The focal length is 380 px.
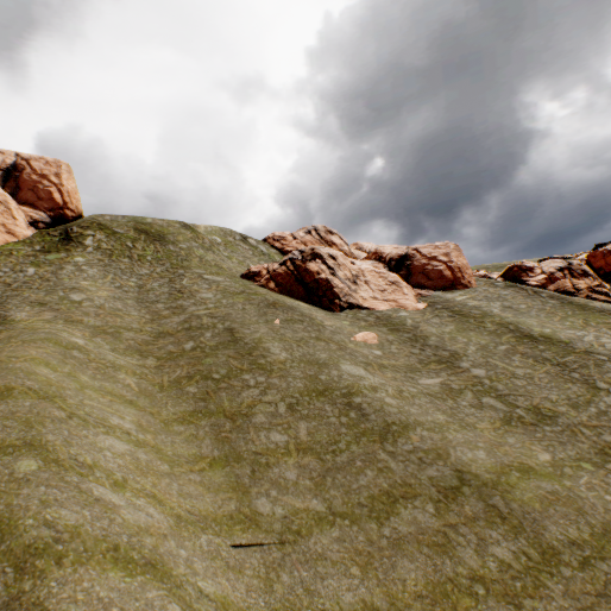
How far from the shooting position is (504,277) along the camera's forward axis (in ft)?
157

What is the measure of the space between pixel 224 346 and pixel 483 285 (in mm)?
29936

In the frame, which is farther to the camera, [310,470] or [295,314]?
[295,314]

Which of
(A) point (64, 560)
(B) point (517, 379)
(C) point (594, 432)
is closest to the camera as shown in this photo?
(A) point (64, 560)

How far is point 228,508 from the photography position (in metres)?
13.2

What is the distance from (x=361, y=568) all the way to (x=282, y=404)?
8639mm

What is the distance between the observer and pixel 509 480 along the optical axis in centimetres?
1613

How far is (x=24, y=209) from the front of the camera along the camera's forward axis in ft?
136

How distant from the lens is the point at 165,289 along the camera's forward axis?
1370 inches

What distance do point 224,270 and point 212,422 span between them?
1059 inches

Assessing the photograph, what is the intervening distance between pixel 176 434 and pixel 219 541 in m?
6.01

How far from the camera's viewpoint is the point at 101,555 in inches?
338

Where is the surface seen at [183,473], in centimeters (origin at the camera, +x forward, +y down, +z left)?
(1413, 645, 467)

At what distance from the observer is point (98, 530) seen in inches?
360

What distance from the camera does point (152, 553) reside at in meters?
9.51

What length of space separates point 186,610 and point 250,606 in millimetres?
2288

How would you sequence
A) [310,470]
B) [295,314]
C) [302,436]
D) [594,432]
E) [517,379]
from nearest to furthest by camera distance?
[310,470], [302,436], [594,432], [517,379], [295,314]

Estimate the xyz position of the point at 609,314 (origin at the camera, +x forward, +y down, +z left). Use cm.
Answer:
(3301, 82, -2513)

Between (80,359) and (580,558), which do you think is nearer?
(580,558)

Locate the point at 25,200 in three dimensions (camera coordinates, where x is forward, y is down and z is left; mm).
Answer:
(42967, -12200, 32656)

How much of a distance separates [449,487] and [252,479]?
792 centimetres

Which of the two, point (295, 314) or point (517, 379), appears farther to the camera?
point (295, 314)

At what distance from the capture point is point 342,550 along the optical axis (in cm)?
1250
